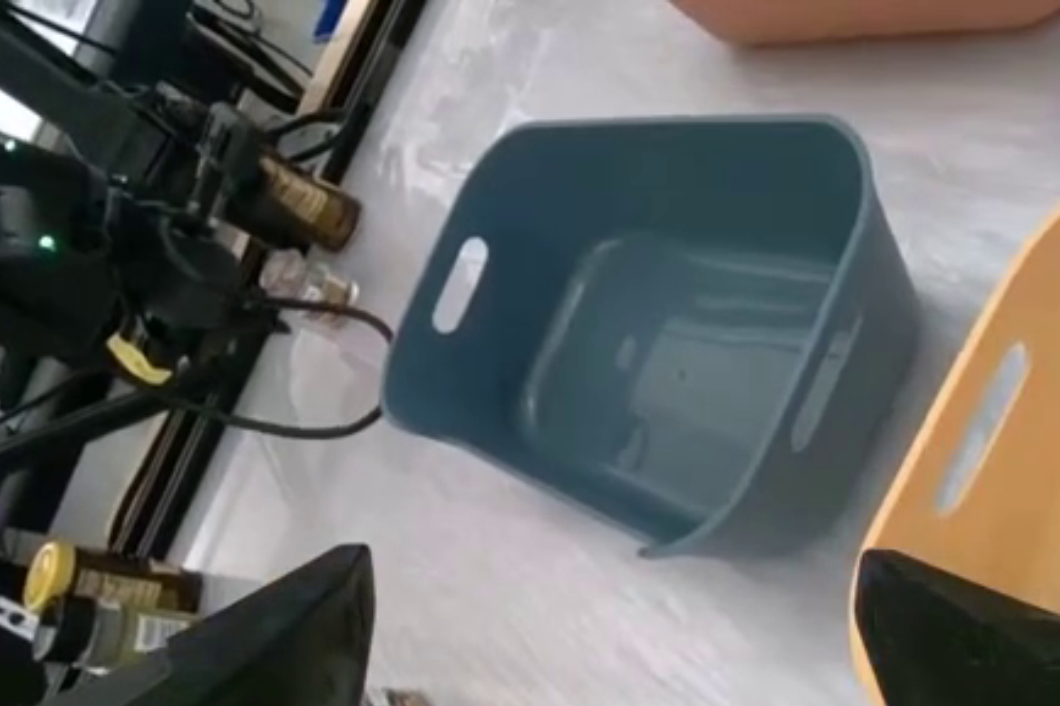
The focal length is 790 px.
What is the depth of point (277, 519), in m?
0.58
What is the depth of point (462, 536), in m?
0.42
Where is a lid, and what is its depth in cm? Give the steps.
Location: (50, 577)
Edge pixels: (42, 609), (58, 542)
Size in the image = sqrt((58 - 42)^2 + (609 - 542)^2) = 69 px
Physical size: about 4.9 cm
Distance from the camera = focal length * physical size / size in the image = 790 * 4.9 / 69 = 56.1 cm
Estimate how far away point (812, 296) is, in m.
0.31
